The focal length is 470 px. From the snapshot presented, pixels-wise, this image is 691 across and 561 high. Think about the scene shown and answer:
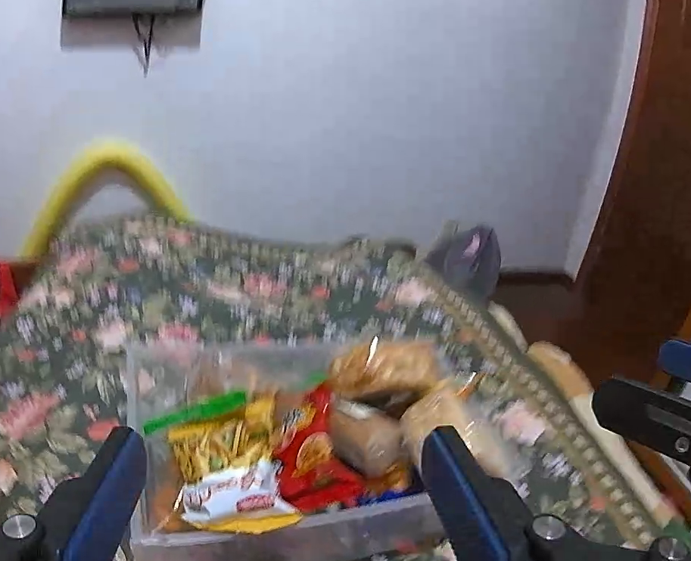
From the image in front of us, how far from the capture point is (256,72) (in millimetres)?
1304

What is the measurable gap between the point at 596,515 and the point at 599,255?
6.746ft

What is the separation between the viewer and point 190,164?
1.367 metres

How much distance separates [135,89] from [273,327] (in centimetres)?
105.7

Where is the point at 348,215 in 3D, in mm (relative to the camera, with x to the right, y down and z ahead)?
(13, -237, 1673)

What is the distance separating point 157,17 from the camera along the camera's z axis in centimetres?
110.7

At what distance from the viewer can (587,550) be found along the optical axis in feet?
0.229

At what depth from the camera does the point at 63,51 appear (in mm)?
1039

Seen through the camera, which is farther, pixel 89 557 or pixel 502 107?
pixel 502 107

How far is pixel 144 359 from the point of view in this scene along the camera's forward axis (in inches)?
12.02

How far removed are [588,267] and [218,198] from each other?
1.805 meters

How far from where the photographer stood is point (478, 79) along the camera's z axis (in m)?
1.584

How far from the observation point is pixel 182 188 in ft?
4.569

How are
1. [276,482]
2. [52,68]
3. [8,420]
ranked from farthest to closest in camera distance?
[52,68] > [8,420] > [276,482]

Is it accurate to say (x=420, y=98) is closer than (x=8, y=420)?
No

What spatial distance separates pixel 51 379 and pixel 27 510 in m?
0.156

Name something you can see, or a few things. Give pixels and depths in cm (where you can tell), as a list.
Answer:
- clear plastic bin (285, 539)
- yellow snack bag (222, 441): 23.8 cm

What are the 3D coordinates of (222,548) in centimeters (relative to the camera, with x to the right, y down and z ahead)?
(-6.0, 13.9, 20.5)
